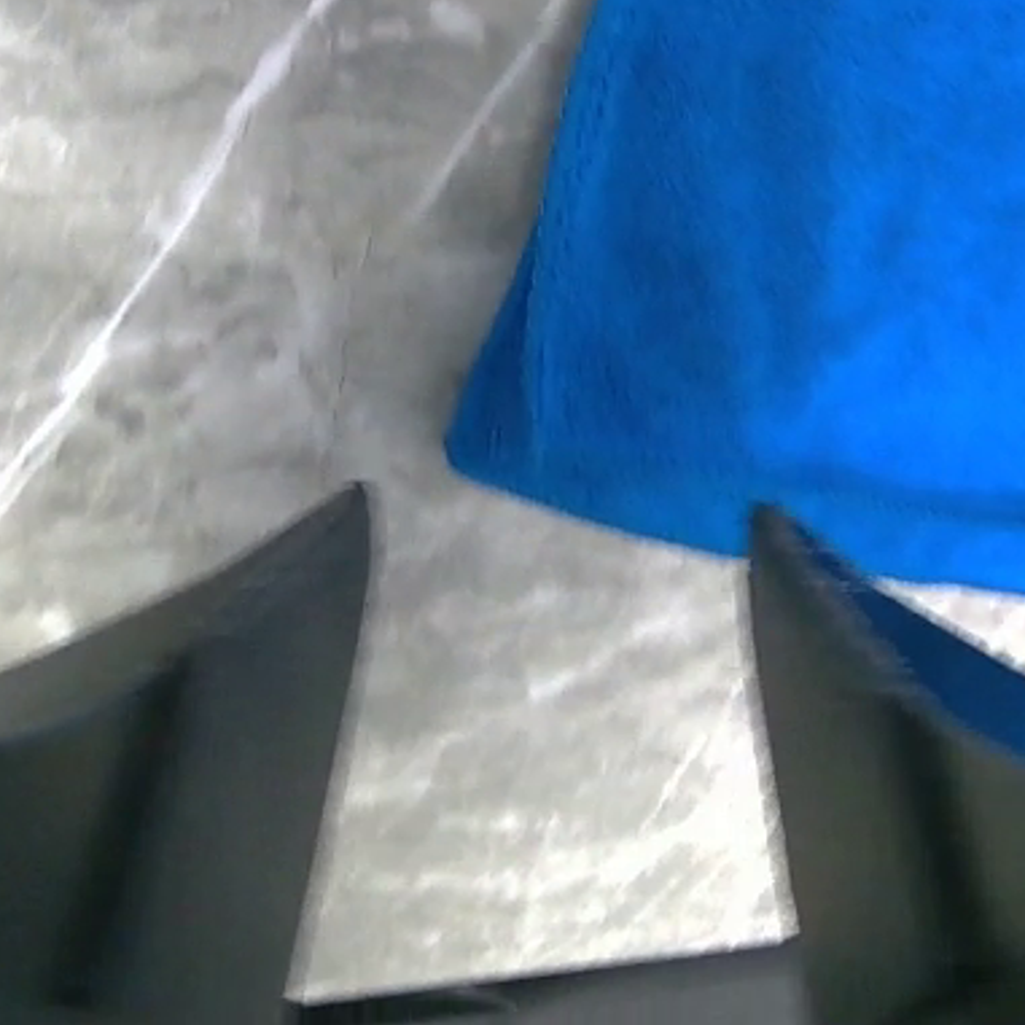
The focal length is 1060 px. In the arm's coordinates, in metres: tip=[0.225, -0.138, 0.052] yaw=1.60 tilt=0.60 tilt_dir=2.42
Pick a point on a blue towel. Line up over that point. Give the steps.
Blue towel: at (999, 227)
Spot straight below the gripper: (465, 398)
Gap right in the image: about 0.111 m
Gap up in the image: about 0.020 m
Image right, in the arm's axes = (cos(yaw), sin(yaw)) = (cos(1.60), sin(1.60)) = (-0.029, 1.000)
Image up, in the arm's axes = (-sin(yaw), cos(yaw)) = (-1.000, -0.029)
Move = gap right * image right + gap up * image up = 0.111 * (-0.029, 1.000) + 0.020 * (-1.000, -0.029) = (-0.023, 0.110) m
Target = tip + move = (0.225, -0.138) + (-0.023, 0.110) = (0.202, -0.028) m
Length of the move = sqrt((-0.023)^2 + 0.110^2) = 0.112 m
Lined up to begin with (within 0.02 m)? 0.112 >= 0.02, so no
